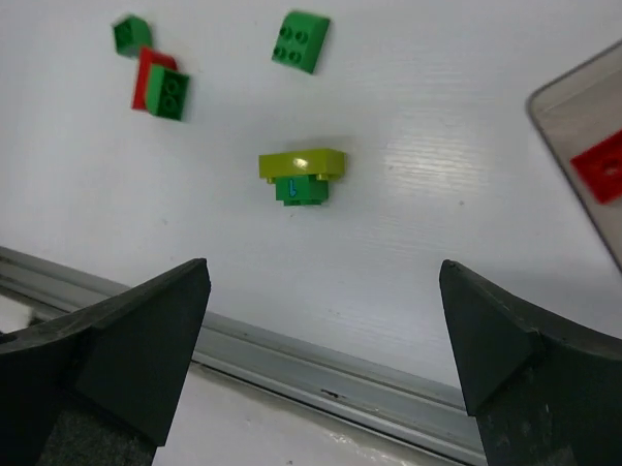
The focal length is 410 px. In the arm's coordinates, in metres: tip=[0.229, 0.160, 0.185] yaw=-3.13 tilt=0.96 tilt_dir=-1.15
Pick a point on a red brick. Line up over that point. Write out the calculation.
Red brick: pixel (618, 159)
Going straight down, the gripper lands at: (448, 241)
Gap right in the picture ≈ 0.102 m
Gap up in the picture ≈ 0.052 m
Picture right, in the arm's axes = (cos(yaw), sin(yaw)) = (cos(-3.13), sin(-3.13)) = (-1.000, -0.012)
Picture up, in the arm's axes = (-sin(yaw), cos(yaw)) = (0.012, -1.000)
Move = gap right × picture right + gap up × picture up = 0.102 × (-1.000, -0.012) + 0.052 × (0.012, -1.000) = (-0.101, -0.053) m
New position = tip + move = (0.229, 0.160) + (-0.101, -0.053) = (0.128, 0.107) m
Length of the move = √((-0.101)² + (-0.053)²) = 0.114 m
Lined up to begin with (within 0.02 m)? 0.114 ≥ 0.02, so no
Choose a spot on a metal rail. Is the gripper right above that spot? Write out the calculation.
Metal rail: pixel (310, 350)
Going straight down, the gripper lands at: (448, 241)
Gap right in the picture ≈ -0.122 m
Gap up in the picture ≈ -0.102 m
Picture right, in the arm's axes = (cos(yaw), sin(yaw)) = (cos(-3.13), sin(-3.13)) = (-1.000, -0.012)
Picture up, in the arm's axes = (-sin(yaw), cos(yaw)) = (0.012, -1.000)
Move = gap right × picture right + gap up × picture up = -0.122 × (-1.000, -0.012) + (-0.102) × (0.012, -1.000) = (0.121, 0.103) m
New position = tip + move = (0.229, 0.160) + (0.121, 0.103) = (0.350, 0.263) m
Length of the move = √(0.121² + 0.103²) = 0.159 m
Lined up (within 0.02 m)? 0.159 ≥ 0.02, so no
